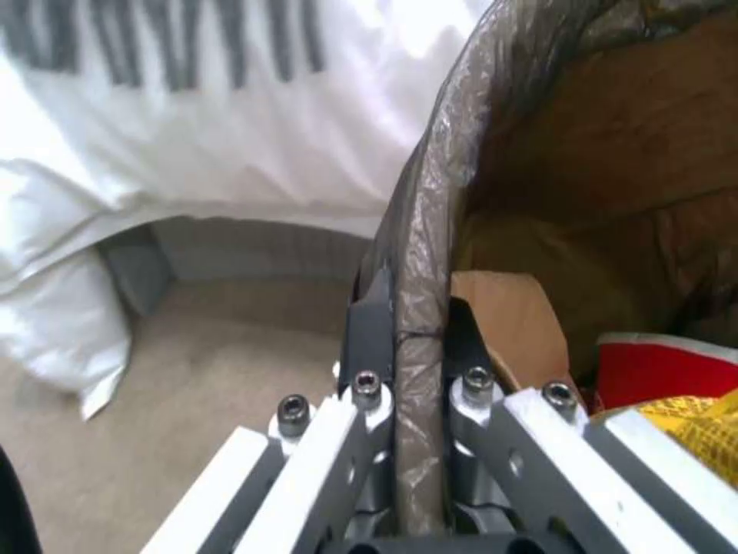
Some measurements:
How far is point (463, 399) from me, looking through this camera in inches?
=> It's 3.8 inches away.
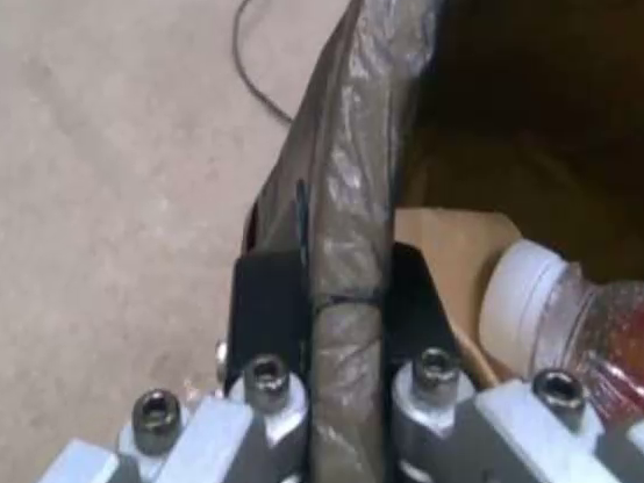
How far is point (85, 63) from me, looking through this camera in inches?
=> It's 41.6 inches away.
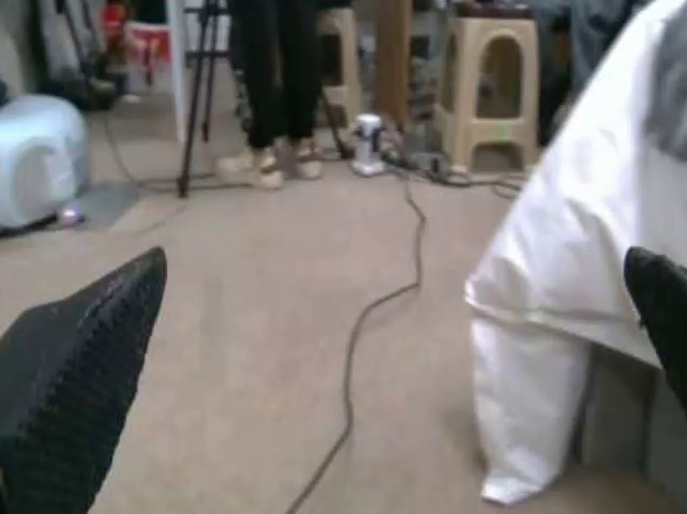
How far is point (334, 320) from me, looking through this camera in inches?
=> It's 45.1 inches away.
